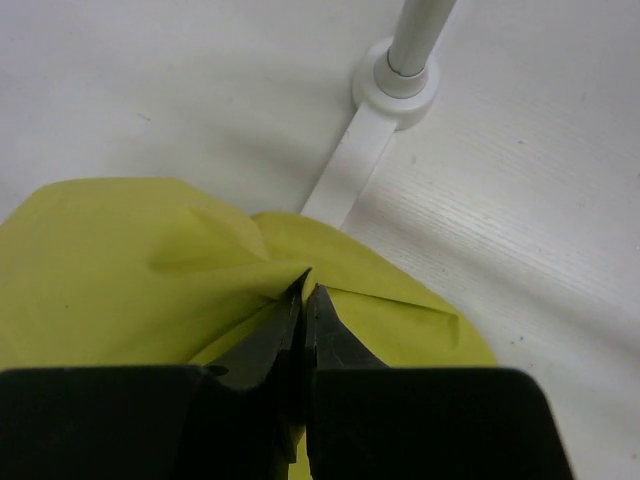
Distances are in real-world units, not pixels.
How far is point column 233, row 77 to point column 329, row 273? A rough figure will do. Roughly 18cm in a straight line.
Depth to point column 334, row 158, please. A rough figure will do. It's roughly 26cm from the lens.
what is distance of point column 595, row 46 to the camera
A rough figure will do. Depth: 29cm.
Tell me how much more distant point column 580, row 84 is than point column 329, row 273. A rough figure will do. Looks like 6cm.
